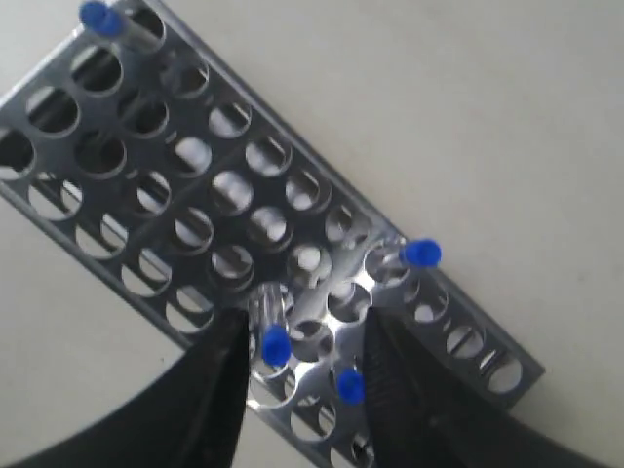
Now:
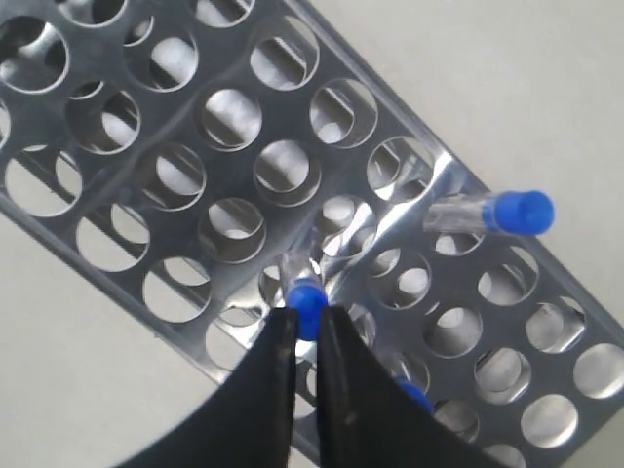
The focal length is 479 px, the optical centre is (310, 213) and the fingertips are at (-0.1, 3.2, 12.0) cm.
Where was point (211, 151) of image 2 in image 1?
[216, 214]
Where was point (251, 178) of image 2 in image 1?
[244, 233]
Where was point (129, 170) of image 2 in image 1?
[160, 227]
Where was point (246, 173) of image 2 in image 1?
[241, 229]
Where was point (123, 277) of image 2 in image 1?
[152, 300]
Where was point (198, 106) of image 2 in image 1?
[207, 184]
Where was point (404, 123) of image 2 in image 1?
[350, 197]
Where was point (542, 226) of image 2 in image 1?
[433, 262]
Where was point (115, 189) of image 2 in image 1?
[150, 240]
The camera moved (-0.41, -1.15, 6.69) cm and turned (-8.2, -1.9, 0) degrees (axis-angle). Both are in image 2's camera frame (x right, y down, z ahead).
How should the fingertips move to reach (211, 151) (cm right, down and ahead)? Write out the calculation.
Same point in image 1: (216, 214)
Lens distortion: small
Without the rotation = (216, 214) rotated by (8.2, 1.9, 0) degrees = (232, 145)
Shift in x = 232 − 211 = 21 px
Pixels from centre = 232 − 310 = -78 px
Depth = (focal length × move right − pixels from centre × move ahead) / shift = (479 × (-0.41) − (-78) × 6.69) / 21 = (-196.39 − (-521.82)) / 21 = 325.43 / 21 = 15.5 cm
Right of the camera = (x − centre x) × depth / focal length = (211 − 310) × 15.5 / 479 = -3.2 cm
Down from the camera = (y − centre y) × depth / focal length = (151 − 213) × 15.5 / 479 = -2.0 cm
From the fingertips = (right, down, depth) − fingertips = (-3.2, -2.0, 15.5) − (-0.1, 3.2, 12.0) = (-3.1, -5.2, 3.5) cm
Is that point where the fingertips would close? no
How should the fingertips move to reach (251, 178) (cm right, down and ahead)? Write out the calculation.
Same point in image 1: (244, 233)
Lens distortion: small
Without the rotation = (244, 233) rotated by (8.2, 1.9, 0) degrees = (260, 164)
Shift in y = 164 − 178 = -14 px
Pixels from centre = 164 − 213 = -49 px
Depth = (focal length × move down − pixels from centre × move ahead) / shift = (479 × (-1.15) − (-49) × 6.69) / (-14) = (-550.85 − (-327.81)) / (-14) = -223.04 / (-14) = 15.9 cm
Right of the camera = (x − centre x) × depth / focal length = (251 − 310) × 15.9 / 479 = -2.0 cm
Down from the camera = (y − centre y) × depth / focal length = (178 − 213) × 15.9 / 479 = -1.2 cm
From the fingertips = (right, down, depth) − fingertips = (-2.0, -1.2, 15.9) − (-0.1, 3.2, 12.0) = (-1.9, -4.4, 3.9) cm
Is that point where the fingertips would close? no
